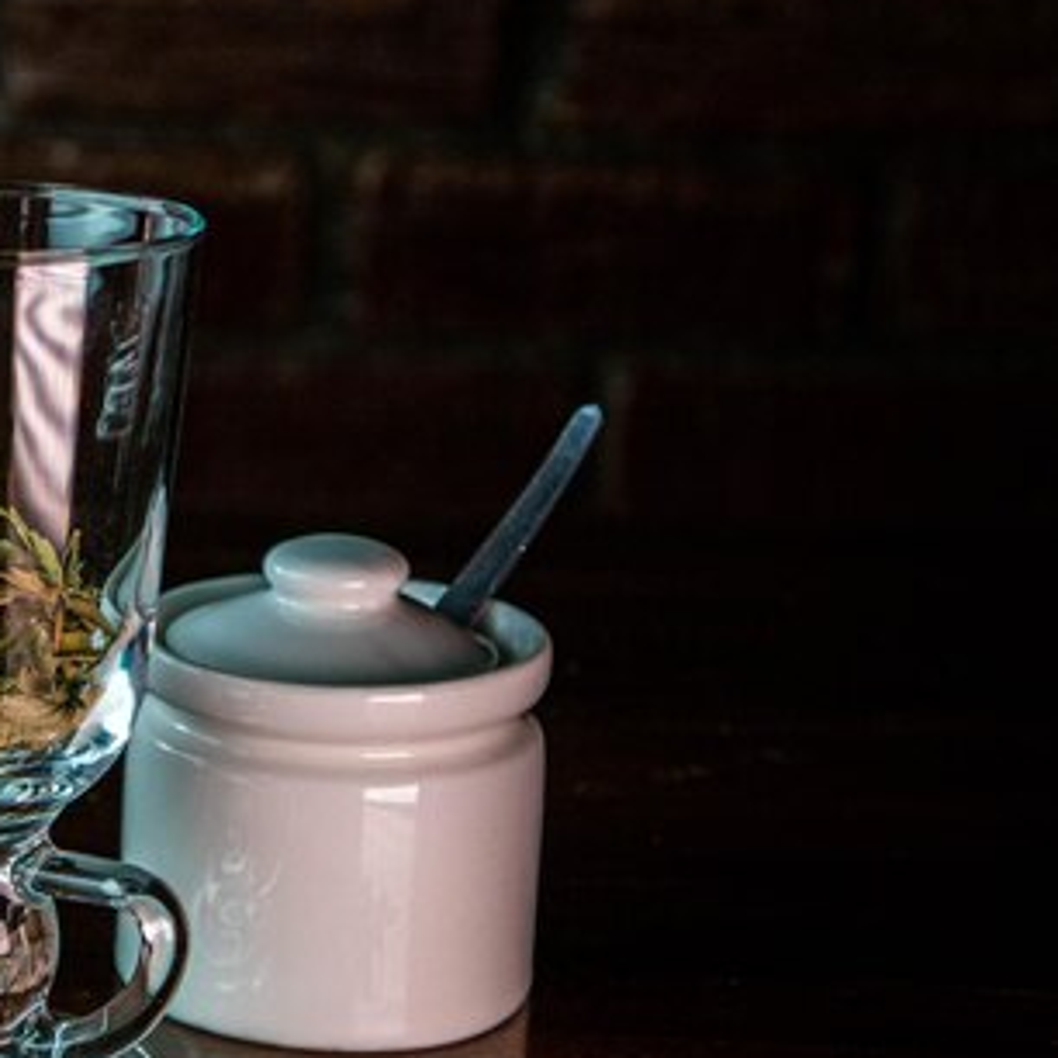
> Any idea how far the metal spoon seen at 520,523 is from the white ceramic jar seen at 344,803? Roughly is fine.
around 7 cm
> Please tell me the depth of point 637,568 as seen from the camera. Roughly is fine.
around 121 cm
> depth of point 191,793
Roughly is fine.
around 90 cm
> At what distance from the camera does the metal spoon seen at 520,523 appear? Roughly is fine.
around 93 cm
> how far is point 620,848 from the ceramic jar lid seen at 330,624 in real life
Roughly is fine.
around 12 cm
> What's the distance from my viewpoint to the ceramic jar lid seen at 330,624? Roughly is fine.
around 91 cm
